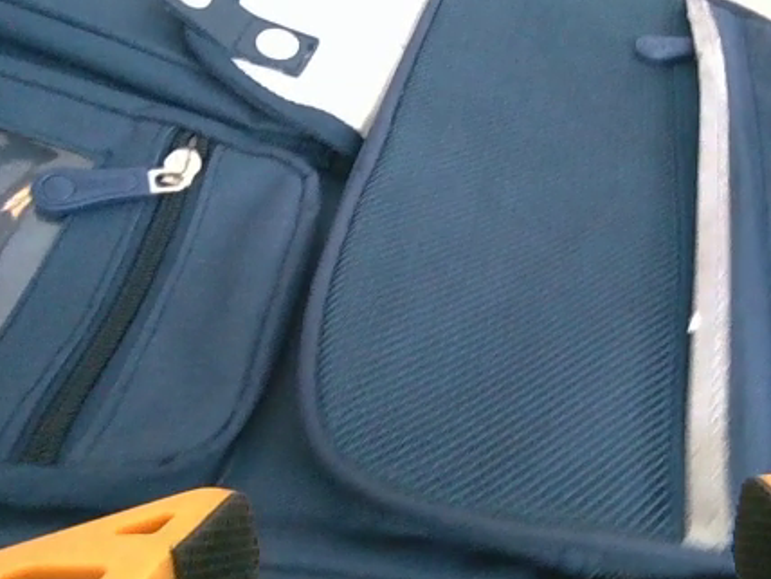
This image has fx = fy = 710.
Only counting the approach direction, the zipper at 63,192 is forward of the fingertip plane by 0.125 m.
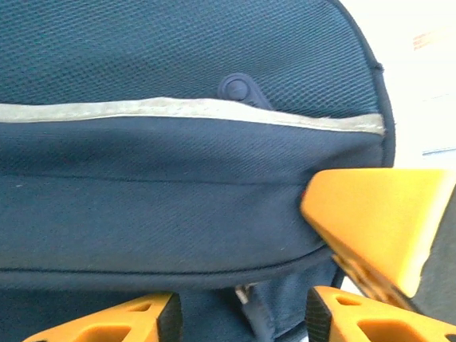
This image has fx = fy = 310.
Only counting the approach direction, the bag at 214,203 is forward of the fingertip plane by 0.015 m.
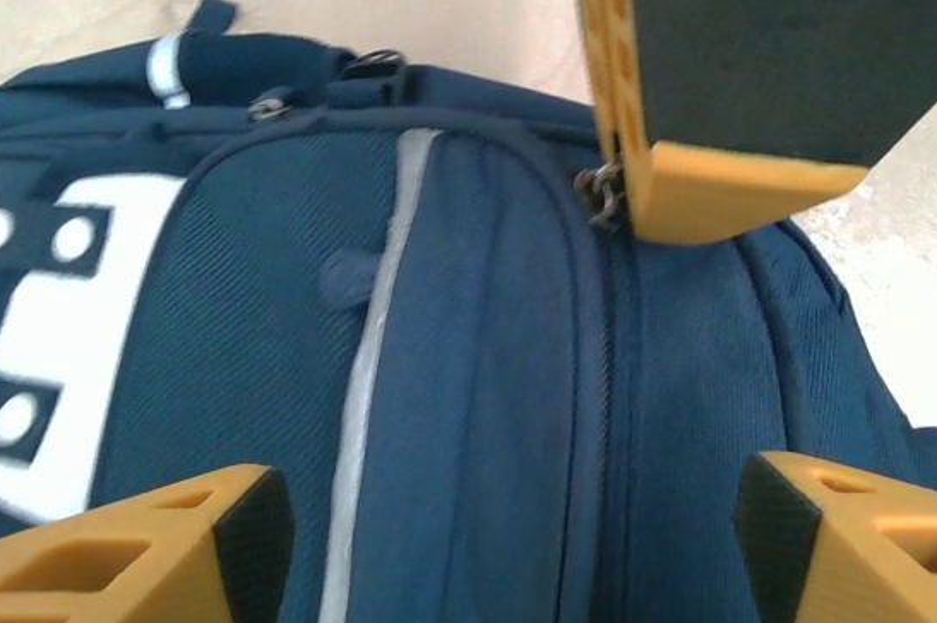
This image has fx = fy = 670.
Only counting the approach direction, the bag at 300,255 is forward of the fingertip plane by 0.088 m.
